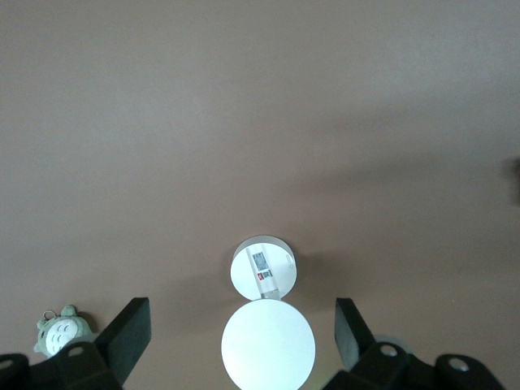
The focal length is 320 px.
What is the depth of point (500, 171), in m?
0.547
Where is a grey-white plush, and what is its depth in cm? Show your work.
Position in the image: (59, 331)
Endpoints: (37, 338), (83, 319)
Apparent span = sqrt((83 - 37)**2 + (338 - 319)**2) = 50 px
Actual span ~ 8.9 cm
Depth = focal length * actual span / apparent span = 320 * 8.9 / 50 = 57.0 cm
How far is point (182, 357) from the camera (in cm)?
65.1
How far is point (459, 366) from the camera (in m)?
0.094
